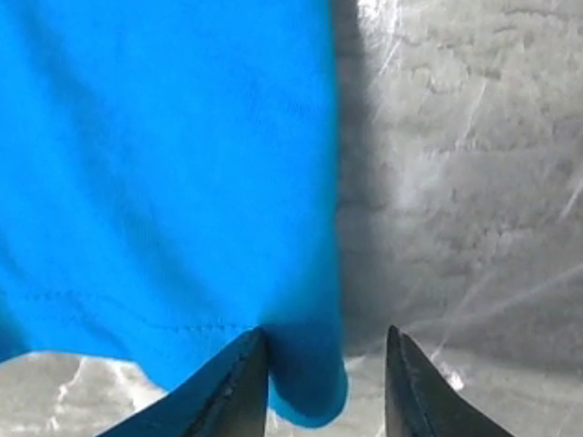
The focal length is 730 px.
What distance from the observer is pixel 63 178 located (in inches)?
6.03

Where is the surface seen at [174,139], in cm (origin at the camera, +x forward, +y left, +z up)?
(14.3, 2.2, 1.5)

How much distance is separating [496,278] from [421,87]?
41 millimetres

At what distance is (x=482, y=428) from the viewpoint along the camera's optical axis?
9.2cm

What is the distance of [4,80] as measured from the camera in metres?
0.149

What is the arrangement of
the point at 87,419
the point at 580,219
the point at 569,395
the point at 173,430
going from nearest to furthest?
the point at 173,430, the point at 580,219, the point at 569,395, the point at 87,419

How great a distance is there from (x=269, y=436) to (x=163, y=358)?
0.128 feet

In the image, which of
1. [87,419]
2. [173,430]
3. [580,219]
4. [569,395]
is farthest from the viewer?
[87,419]

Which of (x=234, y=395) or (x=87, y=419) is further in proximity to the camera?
(x=87, y=419)

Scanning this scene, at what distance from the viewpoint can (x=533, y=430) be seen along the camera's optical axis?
0.158 meters

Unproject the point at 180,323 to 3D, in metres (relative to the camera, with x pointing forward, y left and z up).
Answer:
(0.162, 0.024, -0.023)

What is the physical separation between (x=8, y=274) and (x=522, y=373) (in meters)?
0.119

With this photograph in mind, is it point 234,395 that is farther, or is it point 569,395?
point 569,395

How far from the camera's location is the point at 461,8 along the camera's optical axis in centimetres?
11.8

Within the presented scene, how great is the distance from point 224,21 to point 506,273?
0.231 ft

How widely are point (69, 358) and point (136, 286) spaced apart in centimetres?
5.0

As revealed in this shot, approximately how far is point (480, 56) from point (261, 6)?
0.037 meters

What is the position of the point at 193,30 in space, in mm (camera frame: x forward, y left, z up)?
(130, 17, 33)

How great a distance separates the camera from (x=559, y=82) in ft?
0.388

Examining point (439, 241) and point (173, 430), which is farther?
point (439, 241)

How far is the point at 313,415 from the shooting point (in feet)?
0.530

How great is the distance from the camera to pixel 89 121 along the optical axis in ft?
0.479

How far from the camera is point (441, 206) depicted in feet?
0.451
